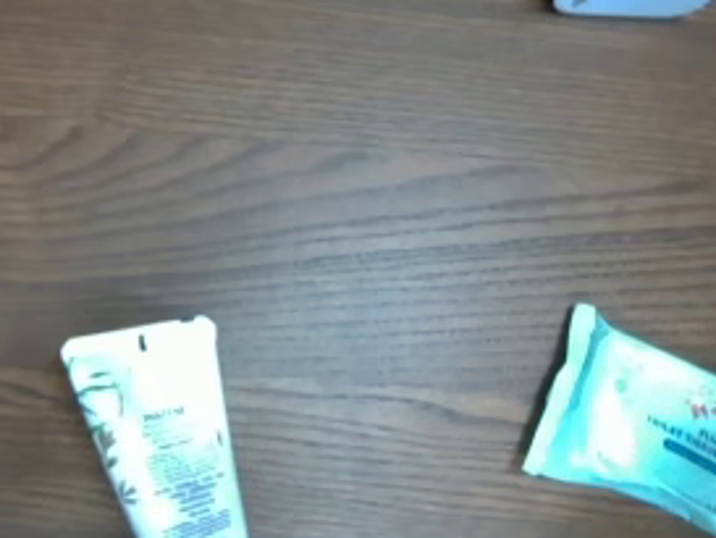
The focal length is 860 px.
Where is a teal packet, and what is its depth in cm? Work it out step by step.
Position in the image: (656, 431)
Opposite edges: (639, 498), (701, 370)
Apparent size = sqrt((701 - 639)^2 + (498 - 370)^2) = 142 px
True size ≈ 6.9 cm
Depth = focal length * true size / apparent size = 860 * 6.9 / 142 = 41.8 cm
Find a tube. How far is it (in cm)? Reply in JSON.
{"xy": [140, 371], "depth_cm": 38.5}
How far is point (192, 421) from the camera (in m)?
0.39
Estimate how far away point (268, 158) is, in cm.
44.3
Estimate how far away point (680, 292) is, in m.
0.45
